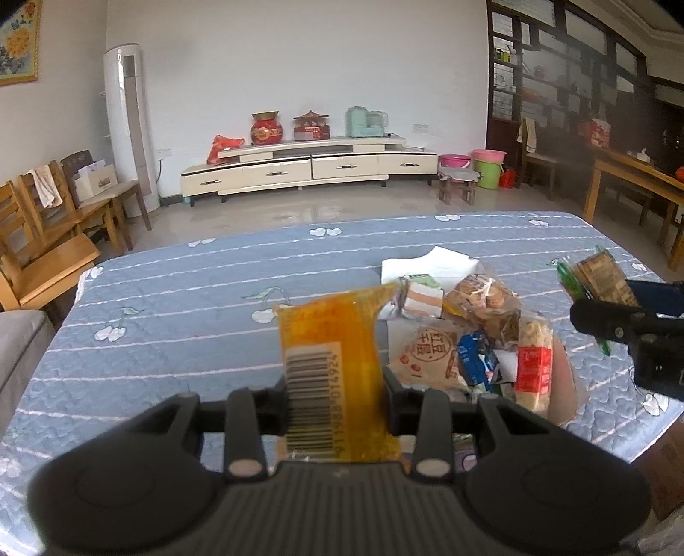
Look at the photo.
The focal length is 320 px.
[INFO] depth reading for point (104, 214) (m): 1.58
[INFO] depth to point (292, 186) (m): 2.54
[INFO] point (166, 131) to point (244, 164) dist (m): 0.88
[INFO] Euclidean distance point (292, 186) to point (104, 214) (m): 1.51
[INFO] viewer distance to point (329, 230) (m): 0.64
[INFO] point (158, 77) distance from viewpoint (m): 1.97
